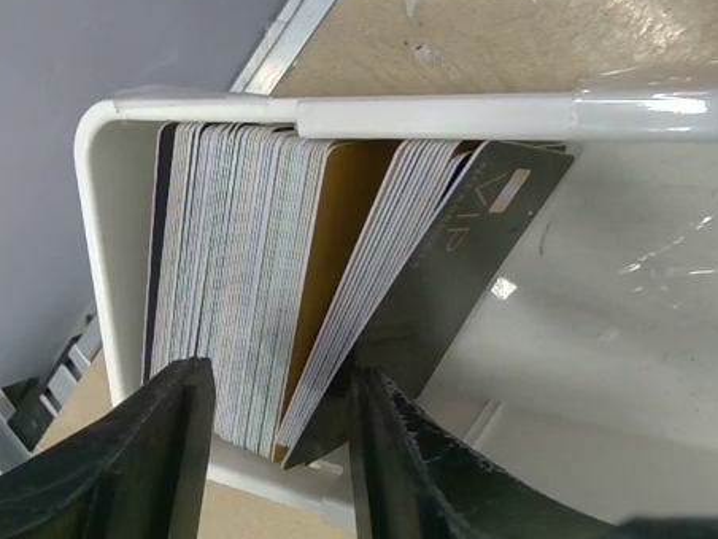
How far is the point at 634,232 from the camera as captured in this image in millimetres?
170

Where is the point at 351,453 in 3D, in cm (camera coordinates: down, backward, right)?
(4.1, -15.1, -0.2)

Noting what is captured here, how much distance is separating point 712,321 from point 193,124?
0.425 ft

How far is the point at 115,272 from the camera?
0.565ft

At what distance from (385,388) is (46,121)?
159 mm

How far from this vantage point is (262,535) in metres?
0.267

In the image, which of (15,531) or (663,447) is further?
(663,447)

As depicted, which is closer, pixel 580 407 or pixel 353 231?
pixel 353 231

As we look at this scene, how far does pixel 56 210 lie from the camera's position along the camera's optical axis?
260 mm

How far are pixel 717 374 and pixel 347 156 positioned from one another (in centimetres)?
10.7

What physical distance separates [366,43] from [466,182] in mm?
82

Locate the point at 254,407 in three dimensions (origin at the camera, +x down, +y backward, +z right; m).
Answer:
(0.033, -0.162, -0.025)

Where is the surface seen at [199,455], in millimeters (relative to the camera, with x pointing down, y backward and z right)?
(36, -131, -31)

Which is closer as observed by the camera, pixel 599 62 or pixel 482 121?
pixel 482 121

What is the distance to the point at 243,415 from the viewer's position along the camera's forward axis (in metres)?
0.165

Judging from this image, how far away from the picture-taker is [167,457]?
10.2 cm

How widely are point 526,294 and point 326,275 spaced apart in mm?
66

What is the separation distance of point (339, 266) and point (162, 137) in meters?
0.050

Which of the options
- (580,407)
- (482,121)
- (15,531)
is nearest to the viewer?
(15,531)

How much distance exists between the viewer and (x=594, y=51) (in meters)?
0.164

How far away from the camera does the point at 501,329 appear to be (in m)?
0.193

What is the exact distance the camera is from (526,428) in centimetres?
19.4

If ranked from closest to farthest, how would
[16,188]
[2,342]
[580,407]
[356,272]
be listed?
[356,272]
[580,407]
[16,188]
[2,342]
